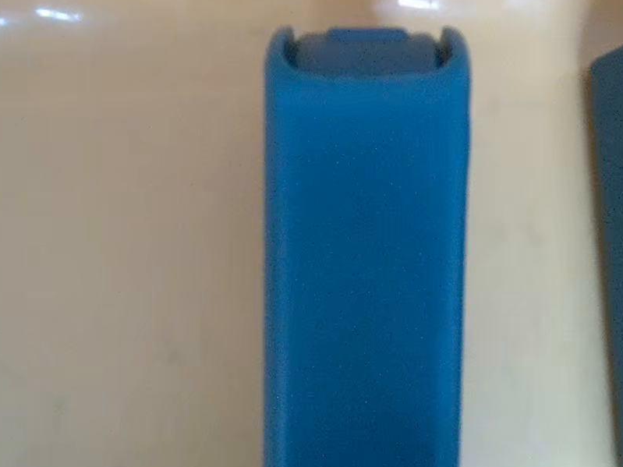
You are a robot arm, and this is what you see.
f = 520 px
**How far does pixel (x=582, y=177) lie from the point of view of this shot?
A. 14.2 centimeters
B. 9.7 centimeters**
B.

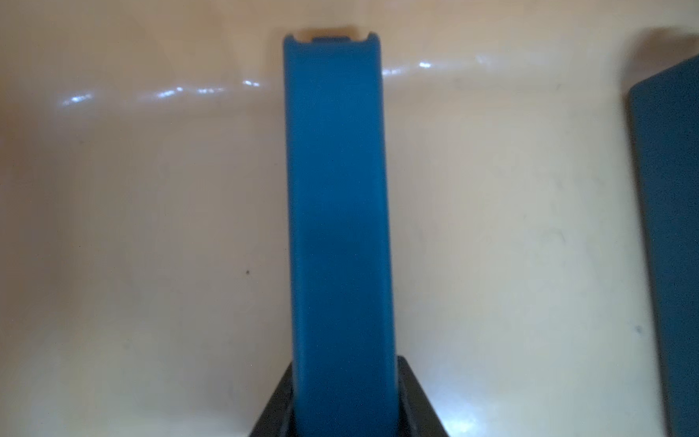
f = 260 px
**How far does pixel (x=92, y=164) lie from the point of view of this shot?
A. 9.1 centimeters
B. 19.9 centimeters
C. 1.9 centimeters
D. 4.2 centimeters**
A.

